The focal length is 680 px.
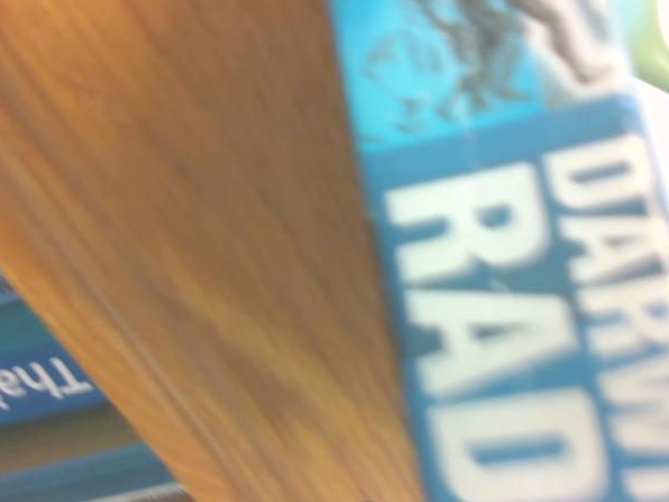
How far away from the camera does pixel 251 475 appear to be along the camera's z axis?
186 millimetres

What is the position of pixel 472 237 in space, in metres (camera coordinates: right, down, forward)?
(0.014, -0.001, 0.069)

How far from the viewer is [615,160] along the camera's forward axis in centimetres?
6.6

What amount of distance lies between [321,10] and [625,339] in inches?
2.52

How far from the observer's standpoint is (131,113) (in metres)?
0.12

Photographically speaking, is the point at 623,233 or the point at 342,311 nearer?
the point at 623,233

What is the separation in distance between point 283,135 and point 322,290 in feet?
0.12

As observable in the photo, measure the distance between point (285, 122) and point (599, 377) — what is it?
0.220 ft

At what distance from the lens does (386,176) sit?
0.233 feet

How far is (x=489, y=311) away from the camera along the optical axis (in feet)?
0.22

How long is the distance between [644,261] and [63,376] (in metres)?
0.24

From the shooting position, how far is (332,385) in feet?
0.50

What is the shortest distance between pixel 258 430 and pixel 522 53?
4.95 inches

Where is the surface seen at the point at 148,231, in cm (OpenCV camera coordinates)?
(-3.6, -0.4, 13.3)

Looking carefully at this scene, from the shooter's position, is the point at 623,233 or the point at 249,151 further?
the point at 249,151

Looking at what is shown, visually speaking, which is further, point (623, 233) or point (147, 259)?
point (147, 259)

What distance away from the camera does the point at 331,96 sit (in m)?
0.11

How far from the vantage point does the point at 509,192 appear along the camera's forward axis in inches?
2.69

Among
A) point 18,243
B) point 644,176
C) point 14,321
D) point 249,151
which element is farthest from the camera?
point 14,321

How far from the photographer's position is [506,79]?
0.07 meters

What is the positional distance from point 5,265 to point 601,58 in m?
0.14

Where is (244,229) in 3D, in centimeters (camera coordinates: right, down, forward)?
(-1.7, -0.4, 12.8)

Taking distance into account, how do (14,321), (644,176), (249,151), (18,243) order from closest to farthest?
(644,176), (249,151), (18,243), (14,321)
